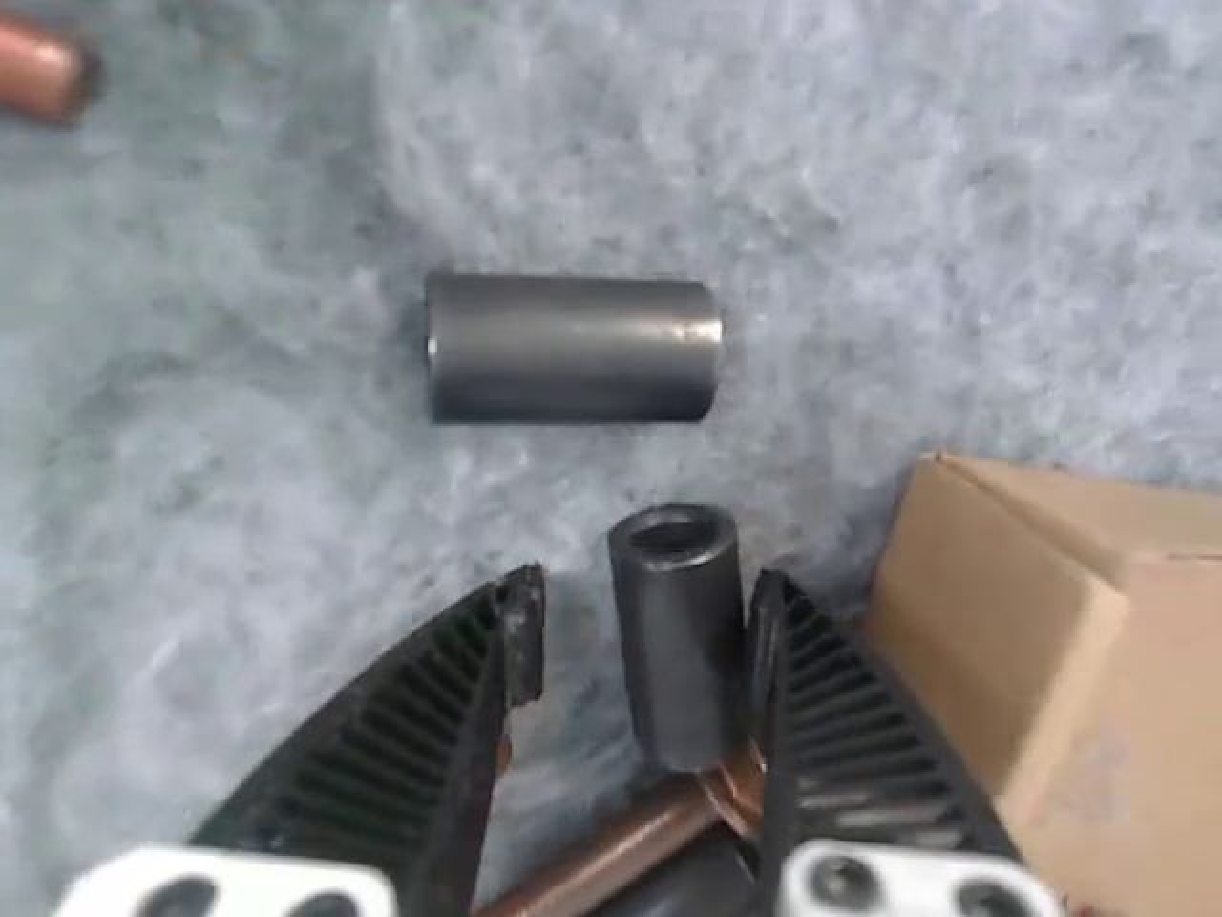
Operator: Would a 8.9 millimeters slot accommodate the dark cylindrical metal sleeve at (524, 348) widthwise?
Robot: no
